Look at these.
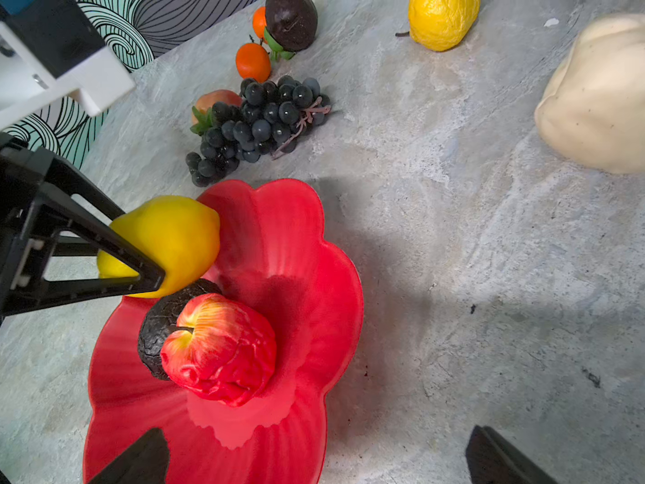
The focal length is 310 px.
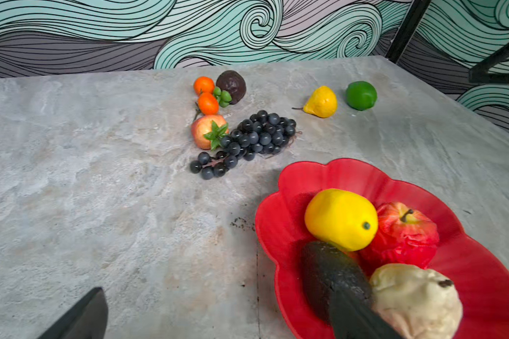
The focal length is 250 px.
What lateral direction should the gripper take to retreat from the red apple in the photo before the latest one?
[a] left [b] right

b

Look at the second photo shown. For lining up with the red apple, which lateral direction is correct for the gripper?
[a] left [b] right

b

